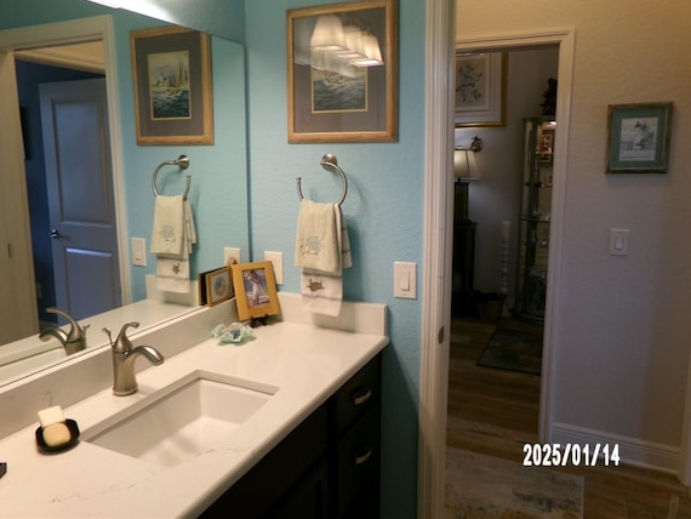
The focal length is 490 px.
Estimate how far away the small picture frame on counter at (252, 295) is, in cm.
177.4
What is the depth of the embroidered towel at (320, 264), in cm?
166.1
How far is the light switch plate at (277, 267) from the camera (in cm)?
182.6
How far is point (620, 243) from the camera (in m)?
2.293
